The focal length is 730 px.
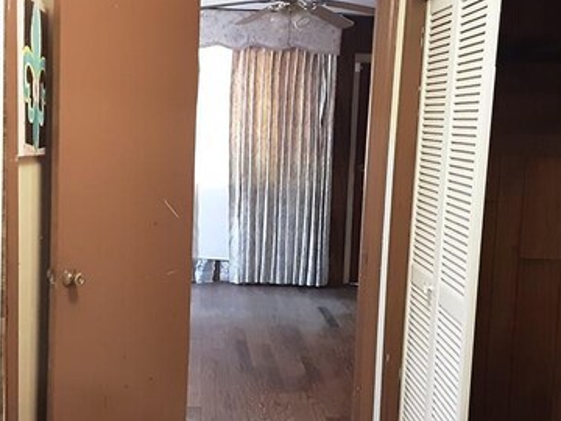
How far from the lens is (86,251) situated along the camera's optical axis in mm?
2277

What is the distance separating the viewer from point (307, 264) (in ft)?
19.5

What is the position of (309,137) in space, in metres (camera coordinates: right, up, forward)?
(0.22, 0.58, 5.84)

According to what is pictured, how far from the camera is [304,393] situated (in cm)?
369

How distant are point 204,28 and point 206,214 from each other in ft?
4.81

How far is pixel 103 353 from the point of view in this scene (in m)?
2.40

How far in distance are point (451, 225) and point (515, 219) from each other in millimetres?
533

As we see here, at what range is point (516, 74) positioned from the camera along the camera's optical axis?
274 centimetres

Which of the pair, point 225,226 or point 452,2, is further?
point 225,226

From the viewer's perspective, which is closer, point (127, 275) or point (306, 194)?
point (127, 275)

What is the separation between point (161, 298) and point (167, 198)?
364 millimetres

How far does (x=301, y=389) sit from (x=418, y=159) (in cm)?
155

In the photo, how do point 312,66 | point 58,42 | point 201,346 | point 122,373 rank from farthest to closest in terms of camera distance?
1. point 312,66
2. point 201,346
3. point 122,373
4. point 58,42

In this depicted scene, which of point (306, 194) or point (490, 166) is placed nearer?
point (490, 166)

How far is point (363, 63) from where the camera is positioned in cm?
599

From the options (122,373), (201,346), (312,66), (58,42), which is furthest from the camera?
(312,66)

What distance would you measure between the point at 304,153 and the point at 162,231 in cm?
338

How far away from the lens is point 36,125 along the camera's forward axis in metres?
2.11

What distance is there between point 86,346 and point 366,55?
13.9 feet

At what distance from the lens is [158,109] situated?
8.10 feet

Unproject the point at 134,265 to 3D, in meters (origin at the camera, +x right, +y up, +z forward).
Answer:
(-0.50, -0.19, 2.47)

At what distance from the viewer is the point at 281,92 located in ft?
19.0

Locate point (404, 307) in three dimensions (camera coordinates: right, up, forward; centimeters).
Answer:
(46, -37, 283)
